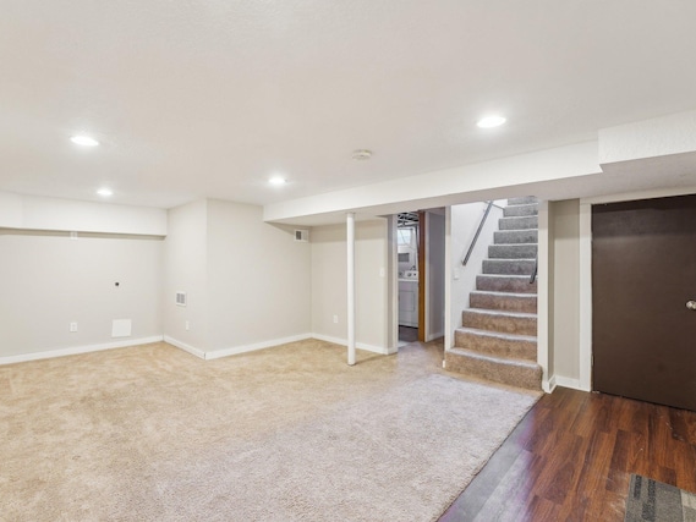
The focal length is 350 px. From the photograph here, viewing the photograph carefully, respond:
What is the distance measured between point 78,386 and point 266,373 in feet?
6.75

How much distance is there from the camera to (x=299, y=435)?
2.80 meters

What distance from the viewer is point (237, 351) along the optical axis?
17.3 ft

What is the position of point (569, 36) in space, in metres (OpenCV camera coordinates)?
(0.91, -0.93, 1.51)

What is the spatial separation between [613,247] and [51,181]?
6165 millimetres

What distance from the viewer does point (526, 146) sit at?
9.43ft

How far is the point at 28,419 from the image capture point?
3003 mm

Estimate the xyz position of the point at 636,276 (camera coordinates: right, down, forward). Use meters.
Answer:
(2.87, 0.16, 3.67)

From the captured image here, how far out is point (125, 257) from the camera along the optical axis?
571 centimetres

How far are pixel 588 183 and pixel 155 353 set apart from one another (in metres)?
5.78

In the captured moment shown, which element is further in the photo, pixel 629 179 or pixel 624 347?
pixel 624 347

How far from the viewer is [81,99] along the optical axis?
77.6 inches

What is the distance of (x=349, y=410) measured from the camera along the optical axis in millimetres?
3300

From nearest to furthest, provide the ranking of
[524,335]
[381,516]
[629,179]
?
[381,516] < [629,179] < [524,335]

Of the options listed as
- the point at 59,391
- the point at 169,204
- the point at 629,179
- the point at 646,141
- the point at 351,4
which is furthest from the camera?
the point at 169,204

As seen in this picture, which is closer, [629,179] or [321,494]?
[321,494]

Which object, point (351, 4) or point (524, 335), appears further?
point (524, 335)

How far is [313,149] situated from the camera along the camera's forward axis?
2.93m

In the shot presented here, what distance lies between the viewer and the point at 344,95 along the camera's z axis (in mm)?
2007

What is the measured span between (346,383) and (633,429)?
2567 mm

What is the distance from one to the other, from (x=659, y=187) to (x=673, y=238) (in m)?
0.51

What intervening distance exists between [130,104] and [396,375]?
12.3 ft

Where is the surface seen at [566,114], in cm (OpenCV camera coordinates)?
(137, -92, 228)
